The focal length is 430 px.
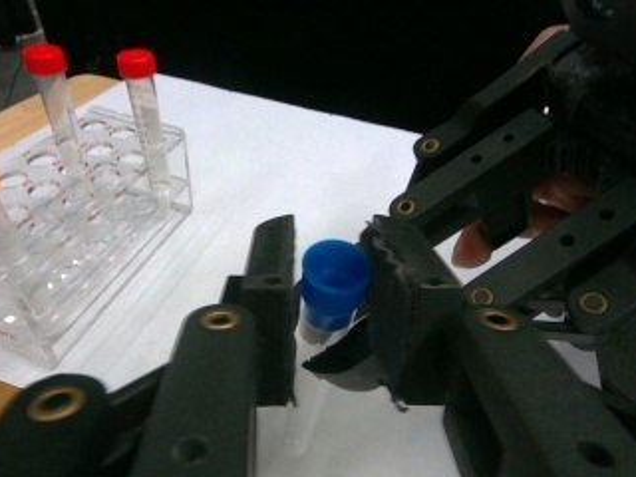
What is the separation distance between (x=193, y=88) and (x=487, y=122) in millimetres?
443

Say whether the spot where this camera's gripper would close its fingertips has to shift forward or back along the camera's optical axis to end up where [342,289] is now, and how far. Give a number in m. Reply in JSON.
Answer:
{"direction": "back", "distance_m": 0.023}

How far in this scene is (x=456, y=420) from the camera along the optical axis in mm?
72

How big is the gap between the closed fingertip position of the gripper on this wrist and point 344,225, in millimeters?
233

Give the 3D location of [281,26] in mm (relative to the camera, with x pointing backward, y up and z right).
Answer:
(-849, 419, -73)

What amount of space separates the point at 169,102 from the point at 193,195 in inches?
6.98

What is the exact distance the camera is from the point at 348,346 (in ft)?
0.378

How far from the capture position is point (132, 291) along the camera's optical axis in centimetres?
27.8

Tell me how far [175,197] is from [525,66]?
0.245 meters

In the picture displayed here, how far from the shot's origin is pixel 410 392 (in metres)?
0.079

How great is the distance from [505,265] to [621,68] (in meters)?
0.059

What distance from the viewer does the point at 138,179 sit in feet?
0.855

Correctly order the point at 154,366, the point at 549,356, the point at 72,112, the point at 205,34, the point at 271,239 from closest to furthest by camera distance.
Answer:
the point at 549,356, the point at 271,239, the point at 154,366, the point at 72,112, the point at 205,34

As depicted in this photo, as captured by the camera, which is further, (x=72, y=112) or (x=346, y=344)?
(x=72, y=112)

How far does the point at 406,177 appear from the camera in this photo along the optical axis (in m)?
0.403

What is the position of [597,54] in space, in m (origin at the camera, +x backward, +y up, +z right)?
(-0.120, 0.049, 0.075)

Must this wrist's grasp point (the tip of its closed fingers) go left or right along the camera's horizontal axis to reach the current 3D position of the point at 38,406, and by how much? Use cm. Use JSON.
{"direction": "left", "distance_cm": 4.0}

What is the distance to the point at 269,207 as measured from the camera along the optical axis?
1.163ft

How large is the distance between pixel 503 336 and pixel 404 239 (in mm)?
29

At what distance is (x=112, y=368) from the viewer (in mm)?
236

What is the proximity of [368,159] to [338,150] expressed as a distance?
0.032m

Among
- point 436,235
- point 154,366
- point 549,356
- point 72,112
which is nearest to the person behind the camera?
point 549,356

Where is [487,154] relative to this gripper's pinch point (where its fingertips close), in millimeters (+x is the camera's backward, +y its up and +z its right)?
(-15, 32, 47)

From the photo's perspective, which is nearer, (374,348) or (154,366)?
(374,348)

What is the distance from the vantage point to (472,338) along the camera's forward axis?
67mm

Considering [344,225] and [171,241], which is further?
[344,225]

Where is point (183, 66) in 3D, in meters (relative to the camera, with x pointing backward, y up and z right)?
(-1.065, 0.433, -0.338)
